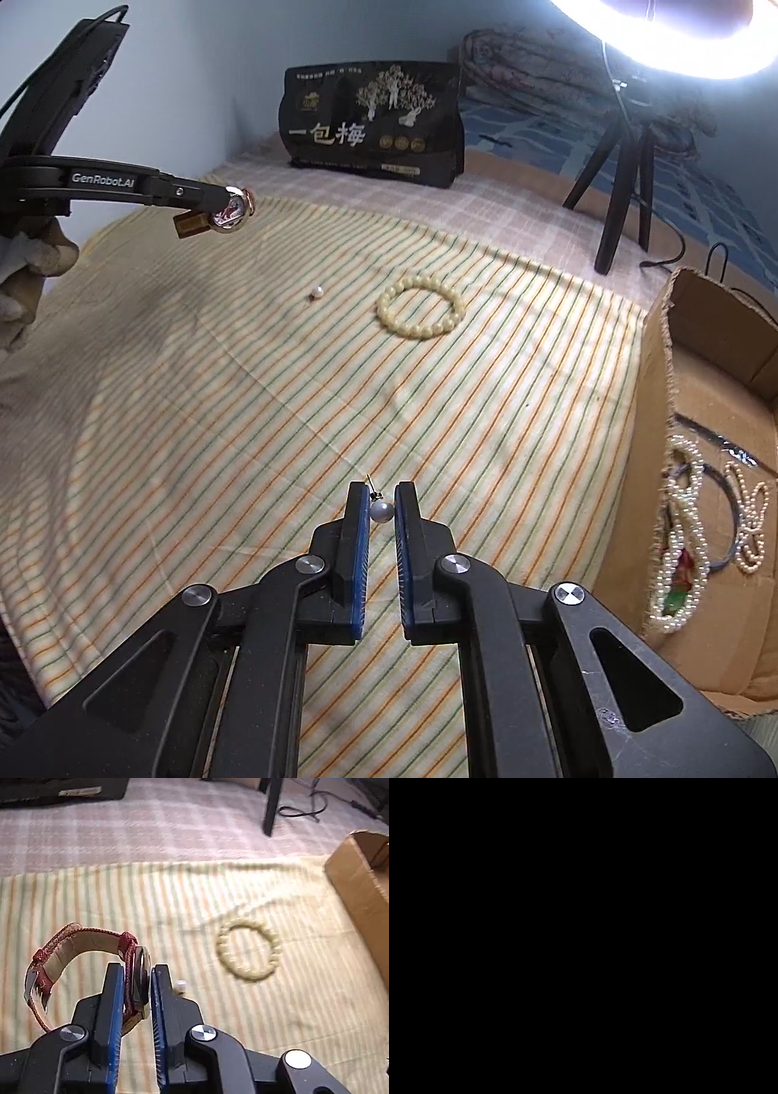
What's the camera's distance to the spot at column 297, row 838?
Options: 9.0 in | 26.7 in | 5.2 in | 15.5 in
15.5 in
Estimate the extra distance from the camera to the spot at column 359, row 925 compared with the spot at column 275, row 970.
Options: 1.5 in | 6.4 in | 2.4 in | 3.9 in
2.4 in
how far away is the spot at column 297, row 838 from the spot at column 308, row 983
Options: 2.8 in | 4.9 in | 14.8 in | 8.5 in
8.5 in
For this image, determine the depth of the spot at column 81, row 946.
Options: 3.3 in | 5.8 in
5.8 in
